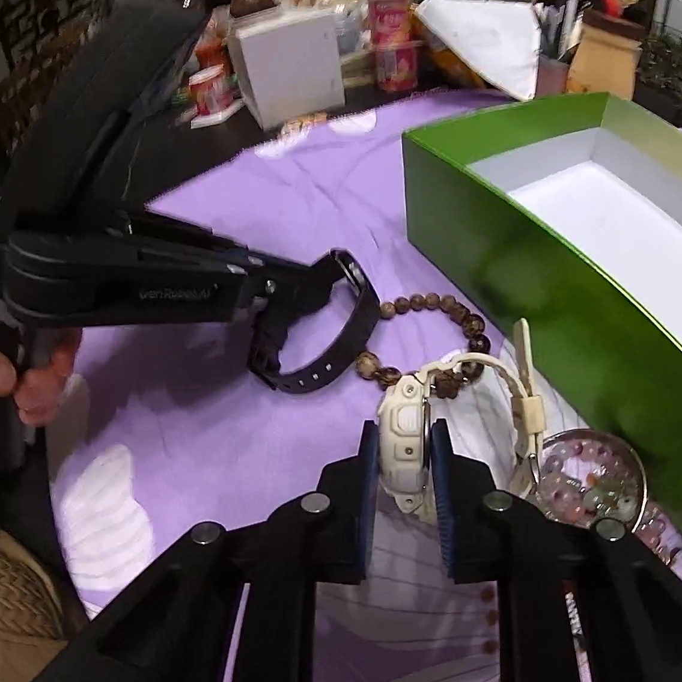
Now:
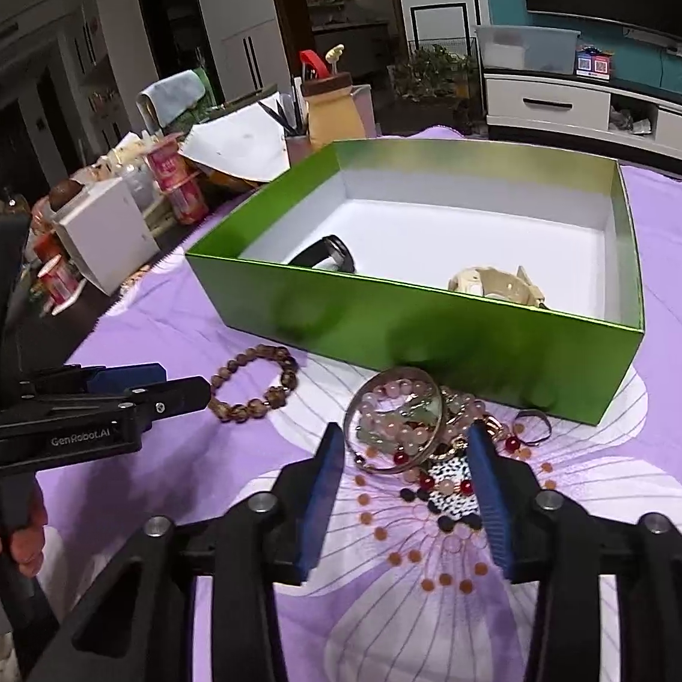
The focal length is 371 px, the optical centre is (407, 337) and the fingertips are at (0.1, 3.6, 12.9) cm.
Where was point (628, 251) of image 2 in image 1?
out of view
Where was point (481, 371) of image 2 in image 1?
[677, 483]
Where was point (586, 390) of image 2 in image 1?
out of view
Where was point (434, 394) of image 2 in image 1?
[631, 490]
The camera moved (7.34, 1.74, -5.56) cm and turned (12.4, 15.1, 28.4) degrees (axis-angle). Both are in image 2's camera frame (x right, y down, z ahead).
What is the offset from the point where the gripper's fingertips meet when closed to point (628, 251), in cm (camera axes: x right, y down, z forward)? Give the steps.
Same point in image 1: out of view, so can't triangulate
Depth ≈ 17.3 cm
Right of the camera ≈ 12.1 cm
Down from the camera ≈ -4.7 cm
From the fingertips = (right, down, depth) − fingertips = (12.1, -4.7, 17.3) − (0.1, 3.6, 12.9) = (12.0, -8.3, 4.4) cm
Would the fingertips close on that exact spot? no
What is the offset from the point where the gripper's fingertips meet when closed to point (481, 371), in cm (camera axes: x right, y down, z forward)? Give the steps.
Same point in image 1: (677, 483)
Lens distortion: too large to triangulate
Depth ≈ 18.2 cm
Right of the camera = (x − centre x) × depth / focal length = (481 − 407) × 18.2 / 371 = 3.6 cm
Down from the camera = (y − centre y) × depth / focal length = (371 − 337) × 18.2 / 371 = 1.7 cm
From the fingertips = (right, down, depth) − fingertips = (3.6, 1.7, 18.2) − (0.1, 3.6, 12.9) = (3.5, -1.9, 5.3) cm
Would the fingertips close on that exact spot? no
